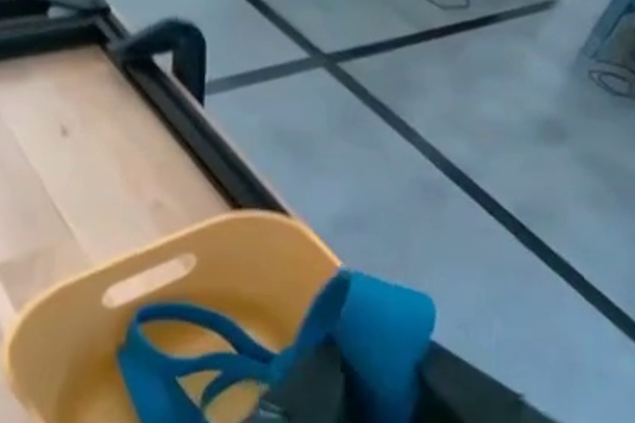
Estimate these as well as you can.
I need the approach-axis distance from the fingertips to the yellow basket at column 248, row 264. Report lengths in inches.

6.6 inches.

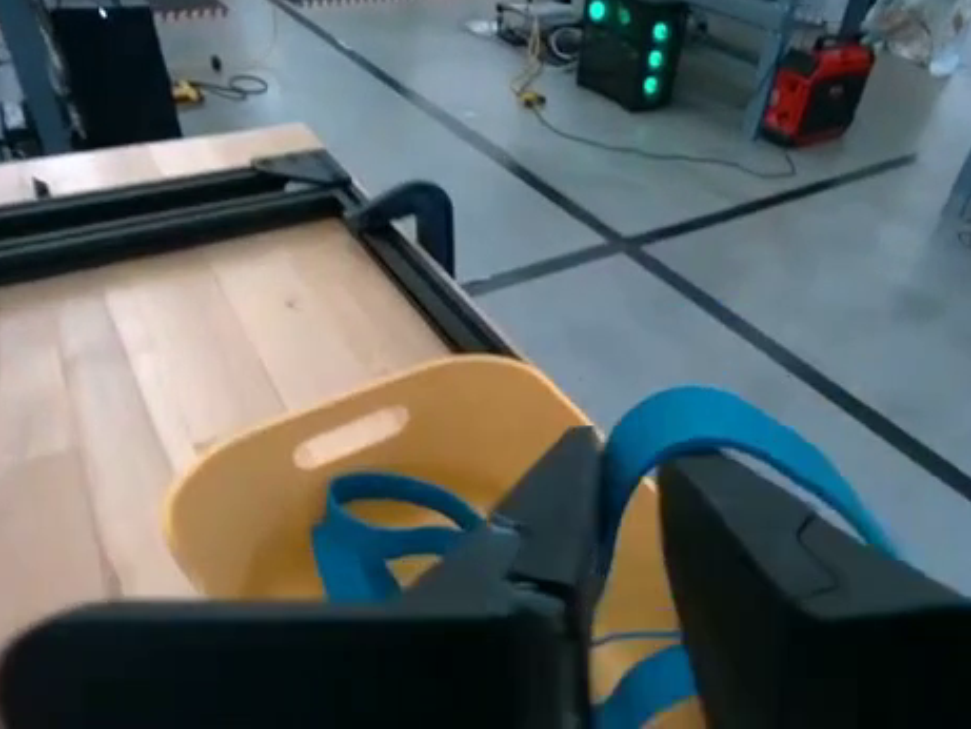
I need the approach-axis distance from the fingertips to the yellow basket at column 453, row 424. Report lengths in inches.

6.4 inches.

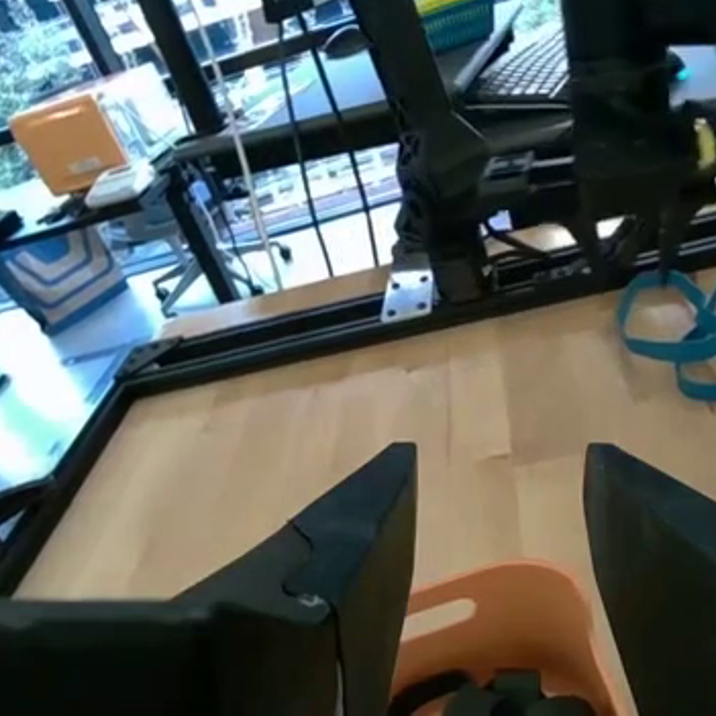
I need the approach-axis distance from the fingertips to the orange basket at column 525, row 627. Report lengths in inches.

5.7 inches.

